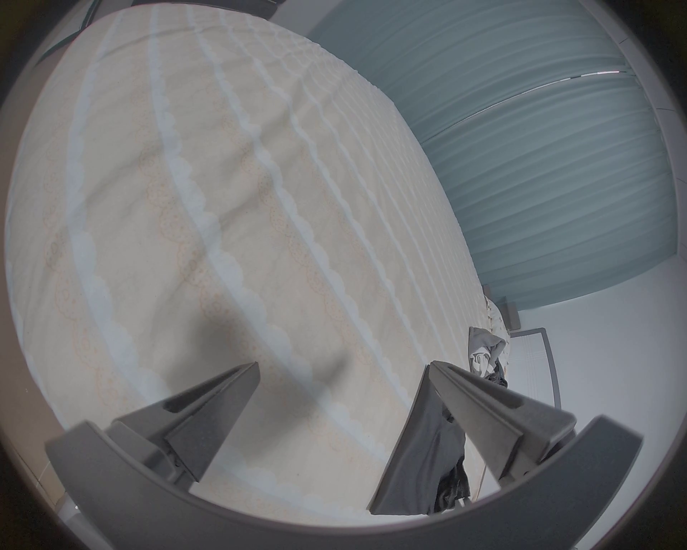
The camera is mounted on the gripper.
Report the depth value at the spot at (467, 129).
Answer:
36.4 in.
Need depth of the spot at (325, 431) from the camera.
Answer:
4.7 in.
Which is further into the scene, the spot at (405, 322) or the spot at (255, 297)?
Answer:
The spot at (405, 322).
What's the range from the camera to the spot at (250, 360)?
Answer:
4.0 in.
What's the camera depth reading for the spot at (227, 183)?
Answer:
4.5 in.
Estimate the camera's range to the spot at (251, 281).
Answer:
4.6 in.
